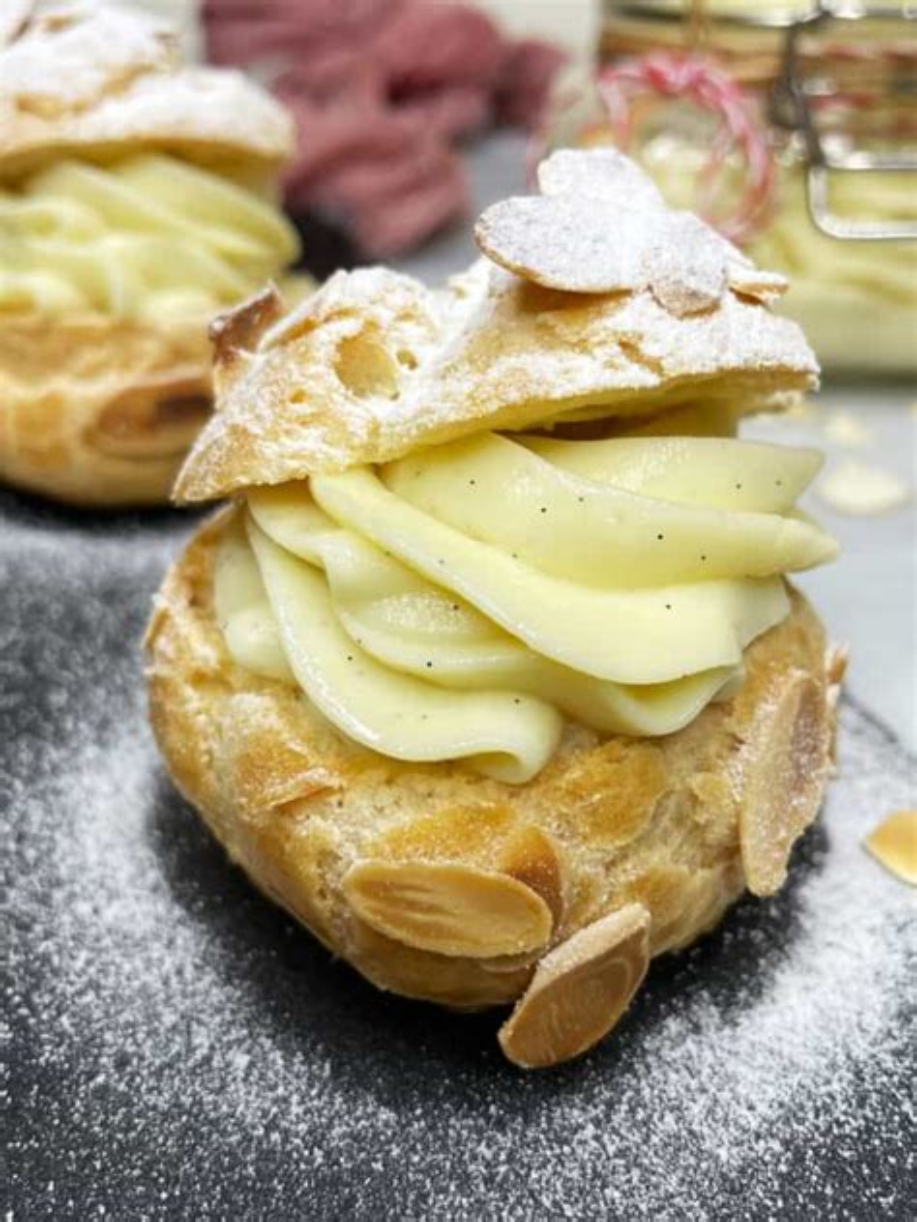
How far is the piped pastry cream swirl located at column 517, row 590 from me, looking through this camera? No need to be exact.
Roughly 18 cm
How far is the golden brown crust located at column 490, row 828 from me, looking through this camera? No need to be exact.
Roughly 18 cm
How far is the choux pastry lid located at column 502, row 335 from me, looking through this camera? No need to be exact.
Roughly 19 cm
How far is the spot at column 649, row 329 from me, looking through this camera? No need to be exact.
Roughly 18 cm
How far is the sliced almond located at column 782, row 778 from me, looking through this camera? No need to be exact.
Roughly 19 cm
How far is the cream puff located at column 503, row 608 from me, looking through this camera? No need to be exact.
Roughly 18 cm
